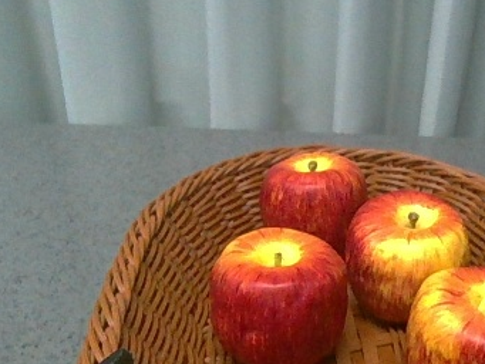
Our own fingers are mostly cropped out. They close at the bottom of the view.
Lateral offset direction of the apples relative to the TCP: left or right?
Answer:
left
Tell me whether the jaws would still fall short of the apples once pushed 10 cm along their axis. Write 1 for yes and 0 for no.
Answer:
1
